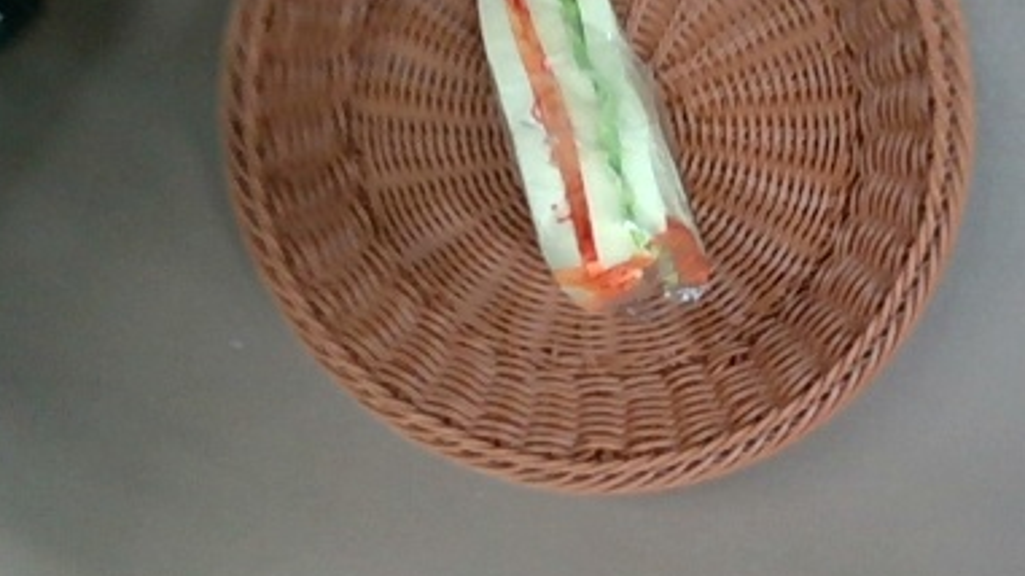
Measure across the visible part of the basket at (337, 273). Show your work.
Physical size ~ 29.8 cm
Opposite edges: (221, 114), (972, 114)
Size in the image = 972 - 221 = 751 px
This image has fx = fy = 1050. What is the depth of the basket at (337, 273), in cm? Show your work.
Distance = focal length * physical size / size in the image = 1050 * 29.8 / 751 = 41.7 cm
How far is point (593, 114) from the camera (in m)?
0.386
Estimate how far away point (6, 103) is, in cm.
46.9
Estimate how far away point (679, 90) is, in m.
0.443
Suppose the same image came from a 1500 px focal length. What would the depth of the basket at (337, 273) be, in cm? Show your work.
Distance = focal length * physical size / size in the image = 1500 * 29.8 / 751 = 59.5 cm
